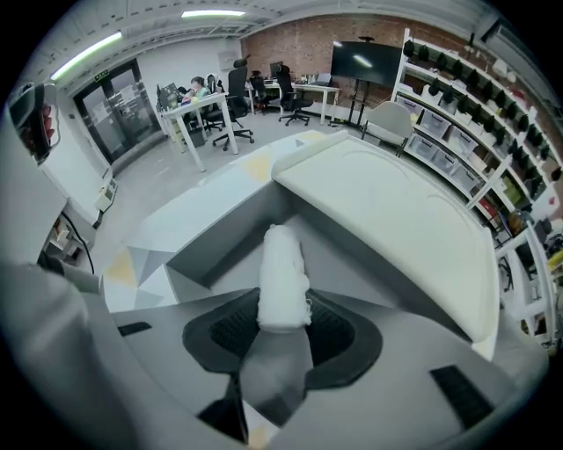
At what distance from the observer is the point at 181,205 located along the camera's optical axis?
7.79 inches

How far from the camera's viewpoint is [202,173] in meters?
1.395

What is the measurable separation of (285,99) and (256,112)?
5.021ft

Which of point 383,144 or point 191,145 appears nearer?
point 191,145

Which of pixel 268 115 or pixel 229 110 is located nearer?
pixel 229 110

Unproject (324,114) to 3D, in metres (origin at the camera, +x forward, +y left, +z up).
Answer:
(2.192, -0.833, 2.202)

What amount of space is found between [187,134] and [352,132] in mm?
2699

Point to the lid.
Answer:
(396, 220)

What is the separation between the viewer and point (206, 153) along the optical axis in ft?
5.559

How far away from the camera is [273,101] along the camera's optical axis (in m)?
3.031

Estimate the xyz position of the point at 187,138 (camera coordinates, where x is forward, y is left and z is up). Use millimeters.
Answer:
(1041, 971, 860)

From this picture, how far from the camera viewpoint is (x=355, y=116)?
2.135m

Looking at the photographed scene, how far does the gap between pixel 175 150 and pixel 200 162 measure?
59.07 inches

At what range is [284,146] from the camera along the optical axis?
0.952ft

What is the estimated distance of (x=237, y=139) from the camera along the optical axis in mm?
1924

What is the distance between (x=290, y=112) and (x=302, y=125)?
3.737ft

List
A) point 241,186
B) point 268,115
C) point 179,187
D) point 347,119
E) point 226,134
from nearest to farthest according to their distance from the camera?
1. point 241,186
2. point 179,187
3. point 226,134
4. point 347,119
5. point 268,115

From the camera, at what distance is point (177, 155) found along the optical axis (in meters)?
1.819

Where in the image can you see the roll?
(282,268)
